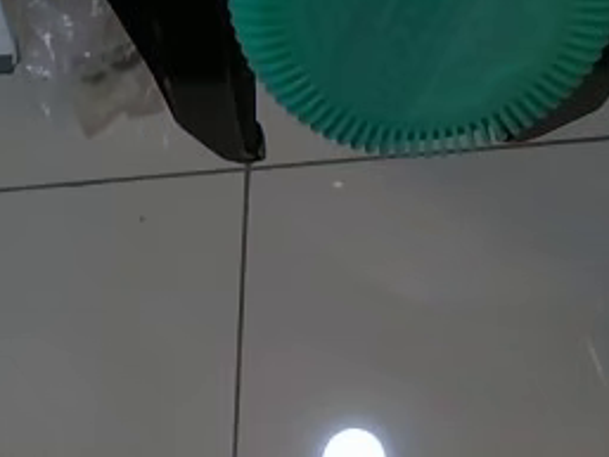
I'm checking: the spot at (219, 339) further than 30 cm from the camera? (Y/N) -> Y
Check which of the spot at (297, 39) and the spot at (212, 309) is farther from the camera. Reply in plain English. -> The spot at (212, 309), I'd say.
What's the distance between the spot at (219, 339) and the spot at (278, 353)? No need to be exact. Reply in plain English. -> Straight line: 5 cm.
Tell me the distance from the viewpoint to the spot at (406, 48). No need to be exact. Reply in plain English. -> About 7 cm from the camera.
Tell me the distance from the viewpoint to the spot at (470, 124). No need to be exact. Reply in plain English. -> 8 cm, roughly.
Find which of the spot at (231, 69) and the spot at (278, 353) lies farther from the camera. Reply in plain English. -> the spot at (278, 353)
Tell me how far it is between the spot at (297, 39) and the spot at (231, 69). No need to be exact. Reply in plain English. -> Around 1 cm, point to point.
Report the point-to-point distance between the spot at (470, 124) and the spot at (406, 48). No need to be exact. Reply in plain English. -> Around 1 cm.
